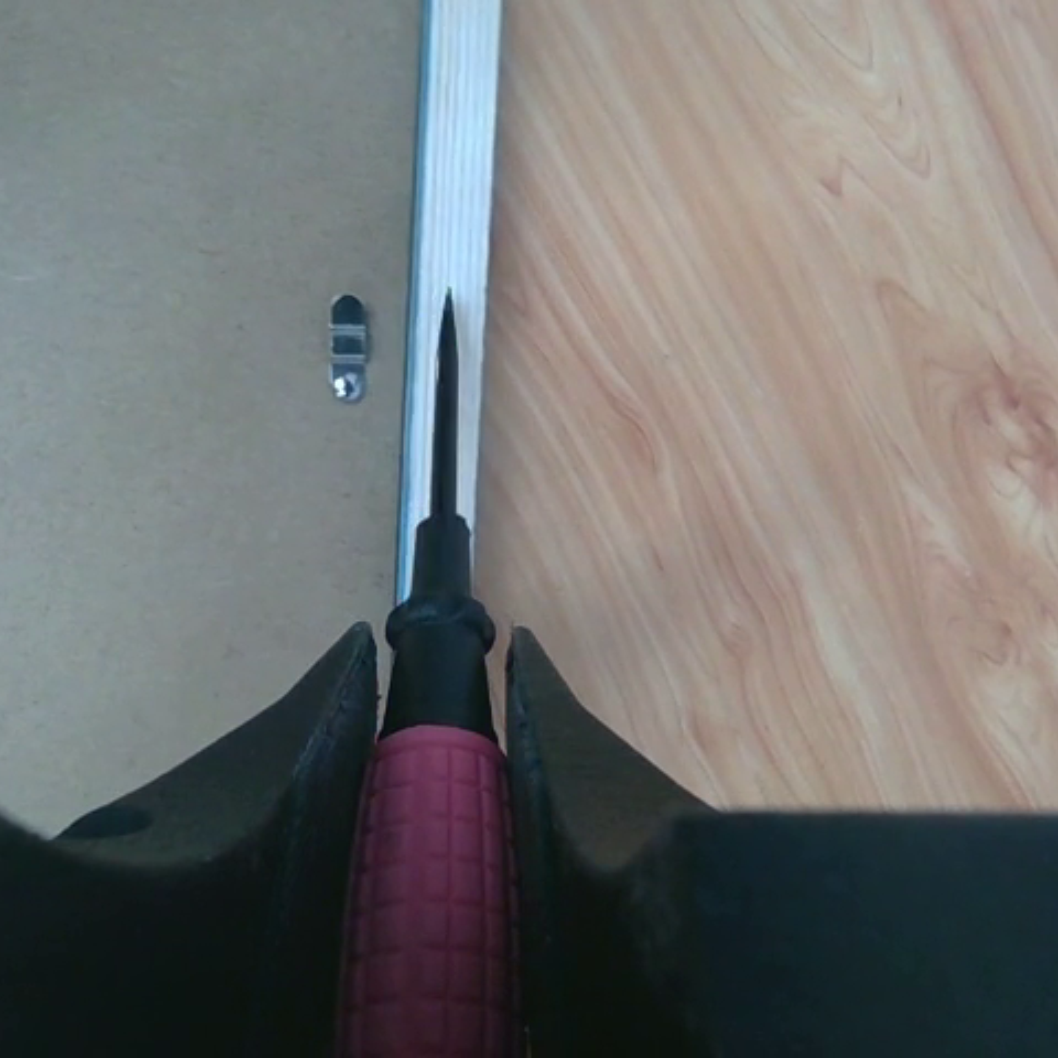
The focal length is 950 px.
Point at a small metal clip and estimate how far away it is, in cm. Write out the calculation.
Position in the image: (349, 340)
Endpoints: (349, 294), (349, 402)
Apparent size = 402 - 294 = 108 px
Physical size ≈ 2.4 cm
Distance = focal length * physical size / apparent size = 950 * 2.4 / 108 = 21.1 cm
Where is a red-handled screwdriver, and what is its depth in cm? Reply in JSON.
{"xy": [428, 970], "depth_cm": 9.5}
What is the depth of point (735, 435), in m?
0.243
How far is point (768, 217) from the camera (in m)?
0.242
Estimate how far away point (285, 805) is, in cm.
8.2
